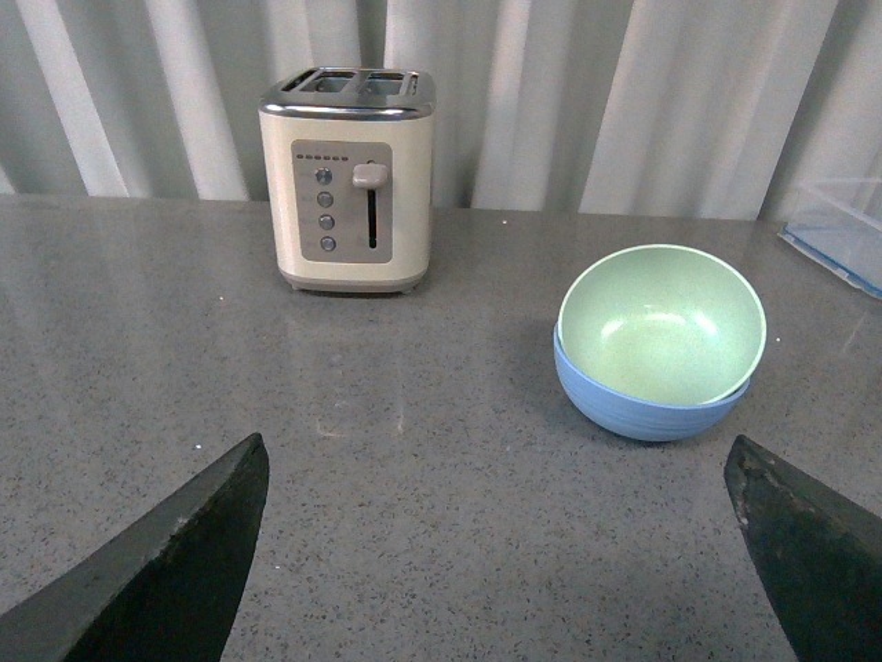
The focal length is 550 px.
Operator: Is the blue bowl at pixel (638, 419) still farther away than 300 millimetres along the line the tool tip is pointing?
Robot: nope
Operator: Is the blue bowl right of the gripper or left of it?
Robot: right
